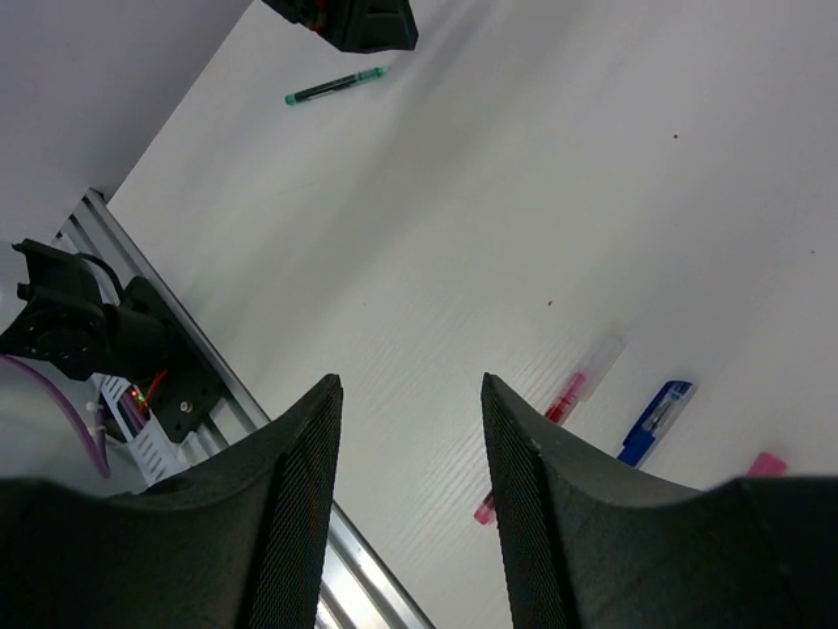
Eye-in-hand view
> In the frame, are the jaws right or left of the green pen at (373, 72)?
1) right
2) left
1
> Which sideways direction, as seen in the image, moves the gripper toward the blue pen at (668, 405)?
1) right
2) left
1
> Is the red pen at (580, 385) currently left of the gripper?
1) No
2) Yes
1
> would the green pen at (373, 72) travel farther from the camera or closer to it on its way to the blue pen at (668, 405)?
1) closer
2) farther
1
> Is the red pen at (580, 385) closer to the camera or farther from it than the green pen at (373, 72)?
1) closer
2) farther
1
